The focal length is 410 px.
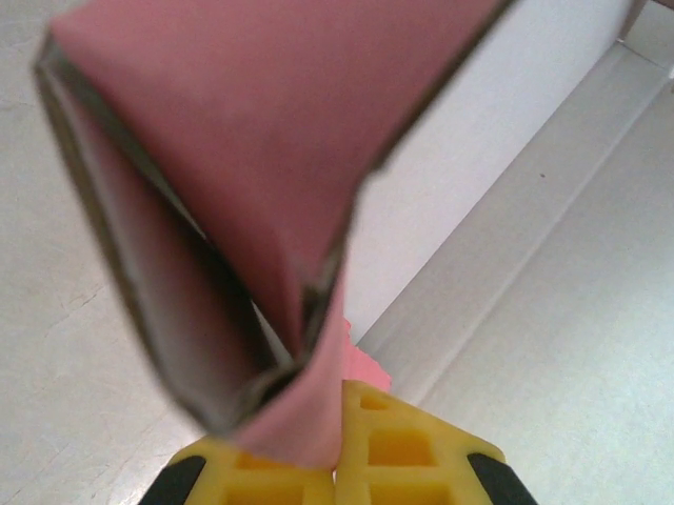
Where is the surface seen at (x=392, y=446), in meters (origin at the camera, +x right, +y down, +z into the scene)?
(0.011, 0.034, 0.072)

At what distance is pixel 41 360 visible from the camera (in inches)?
8.45

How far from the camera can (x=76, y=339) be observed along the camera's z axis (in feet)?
0.732

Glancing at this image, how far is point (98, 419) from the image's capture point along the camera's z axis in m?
0.230

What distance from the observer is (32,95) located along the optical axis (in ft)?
0.689

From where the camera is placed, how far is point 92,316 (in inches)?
8.94

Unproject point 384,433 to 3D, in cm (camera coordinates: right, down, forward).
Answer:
(0.9, 3.1, 7.1)

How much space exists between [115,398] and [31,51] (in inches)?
7.51

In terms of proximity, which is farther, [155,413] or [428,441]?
[155,413]

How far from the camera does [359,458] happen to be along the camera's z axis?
0.063 meters

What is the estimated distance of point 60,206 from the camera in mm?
218

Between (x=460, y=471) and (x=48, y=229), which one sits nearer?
(x=460, y=471)

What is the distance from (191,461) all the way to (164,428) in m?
0.217

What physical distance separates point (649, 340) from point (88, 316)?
0.285 m

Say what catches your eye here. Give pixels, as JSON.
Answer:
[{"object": "paper box", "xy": [242, 179]}]

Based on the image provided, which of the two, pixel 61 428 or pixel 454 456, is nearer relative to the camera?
pixel 454 456

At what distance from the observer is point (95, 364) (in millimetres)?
228

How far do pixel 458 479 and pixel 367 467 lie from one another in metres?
0.013
